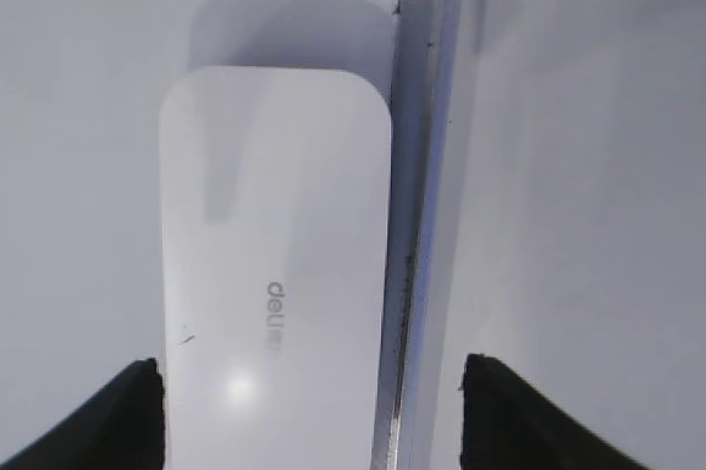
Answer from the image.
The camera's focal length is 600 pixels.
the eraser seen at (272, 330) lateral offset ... 1.1 cm to the left.
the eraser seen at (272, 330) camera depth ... 18.3 cm.
